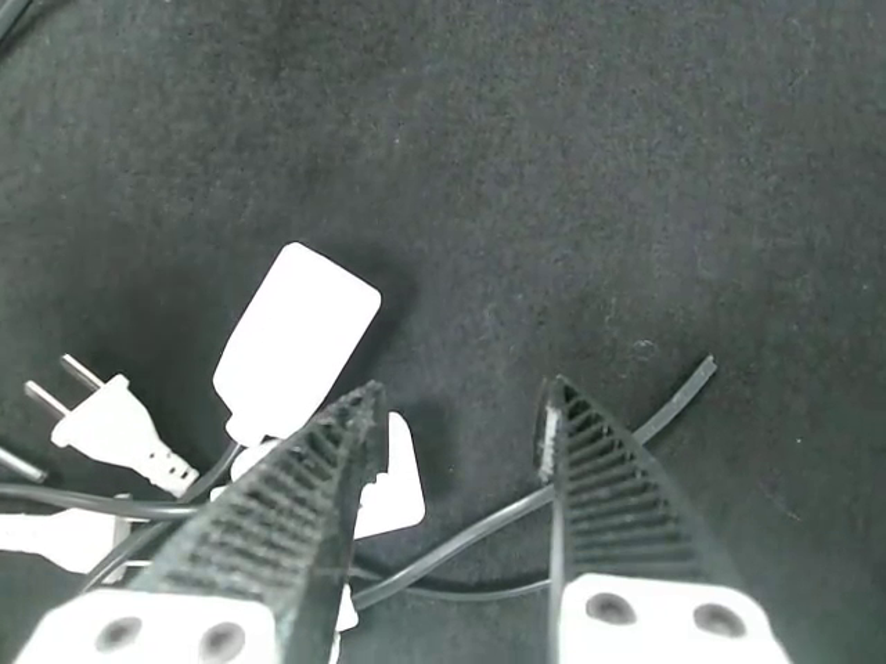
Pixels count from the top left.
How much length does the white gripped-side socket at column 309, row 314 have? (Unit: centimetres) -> It measures roughly 5.7 centimetres.
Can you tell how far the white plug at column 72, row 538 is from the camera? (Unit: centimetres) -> 17.9 centimetres or so.
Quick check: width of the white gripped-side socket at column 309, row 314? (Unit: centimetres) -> Probably around 3.2 centimetres.
